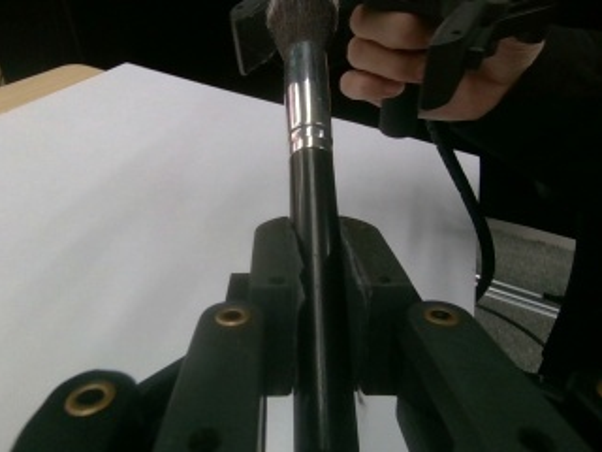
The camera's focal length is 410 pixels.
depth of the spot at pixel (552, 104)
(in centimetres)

25.9 centimetres.

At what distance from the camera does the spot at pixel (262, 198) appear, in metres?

About 0.369 metres.

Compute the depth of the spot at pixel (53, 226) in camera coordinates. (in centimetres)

The spot at pixel (53, 226) sits about 29.9 centimetres away.

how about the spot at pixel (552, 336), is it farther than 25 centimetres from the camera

yes

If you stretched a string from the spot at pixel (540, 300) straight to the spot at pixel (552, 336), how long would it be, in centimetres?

Somewhere around 88.5 centimetres.

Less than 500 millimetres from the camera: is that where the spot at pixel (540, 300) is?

no

